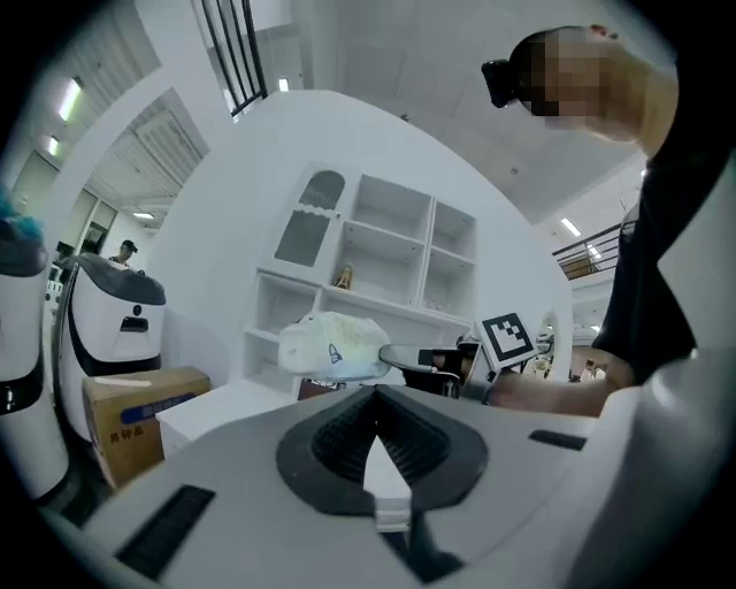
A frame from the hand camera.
viewer distance to the pack seen at (335, 344) (mm) = 194
camera range to the surface at (528, 316) (mm) = 1078
the surface at (307, 385) depth estimate (mm) = 672
the surface at (511, 400) z-depth (mm) = 145
farther from viewpoint the surface at (316, 258) vs the surface at (510, 194) = surface at (510, 194)
the surface at (221, 347) distance to camera (mm) = 782
the surface at (224, 223) depth (mm) = 905
direct distance the surface at (316, 258)–the pack seen at (335, 344) (mm) = 563
